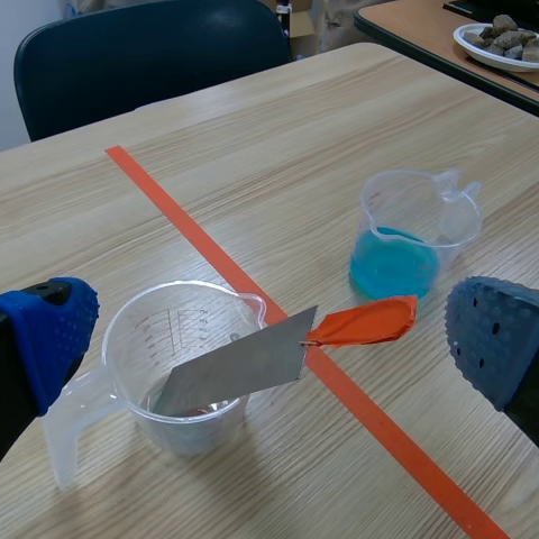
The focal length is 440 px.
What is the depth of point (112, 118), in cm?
57.7
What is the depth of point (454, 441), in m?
0.311
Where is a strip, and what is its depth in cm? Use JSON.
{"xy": [411, 457], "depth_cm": 30.3}
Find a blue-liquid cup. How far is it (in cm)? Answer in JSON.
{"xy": [419, 221], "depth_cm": 40.7}
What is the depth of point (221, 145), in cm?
54.7
